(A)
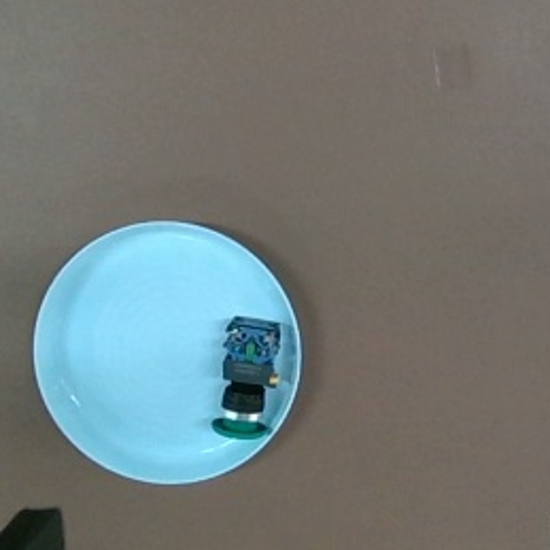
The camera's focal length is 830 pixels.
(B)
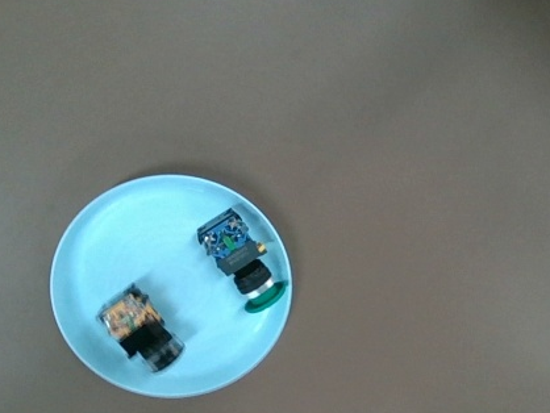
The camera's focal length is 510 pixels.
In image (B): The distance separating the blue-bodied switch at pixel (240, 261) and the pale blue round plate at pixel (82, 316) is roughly 0.14 meters.
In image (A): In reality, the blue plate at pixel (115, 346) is 0.18 meters wide.
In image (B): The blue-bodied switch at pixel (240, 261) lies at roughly 0.39 meters from the camera.
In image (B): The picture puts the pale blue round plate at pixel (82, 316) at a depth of 0.40 meters.
